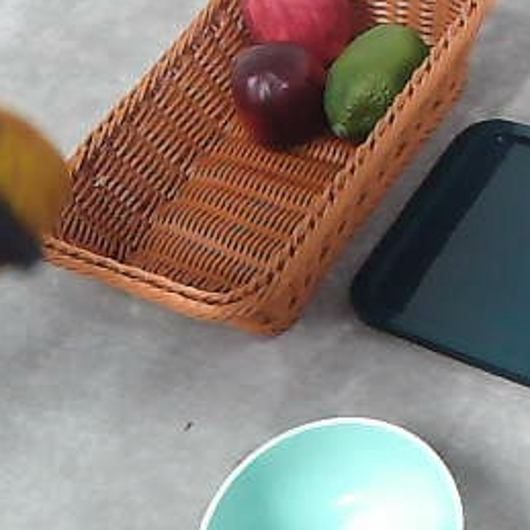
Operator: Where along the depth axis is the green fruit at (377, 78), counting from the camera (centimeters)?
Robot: 54.3 cm
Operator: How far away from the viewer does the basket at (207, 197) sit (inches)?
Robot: 23.7 in
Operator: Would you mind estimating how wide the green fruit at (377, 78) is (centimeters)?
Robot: 4.4 cm
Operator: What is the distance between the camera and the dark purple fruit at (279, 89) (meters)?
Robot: 0.555 m
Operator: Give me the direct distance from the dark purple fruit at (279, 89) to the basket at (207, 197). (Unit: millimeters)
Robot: 89 mm
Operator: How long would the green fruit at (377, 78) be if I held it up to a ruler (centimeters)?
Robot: 7.7 cm
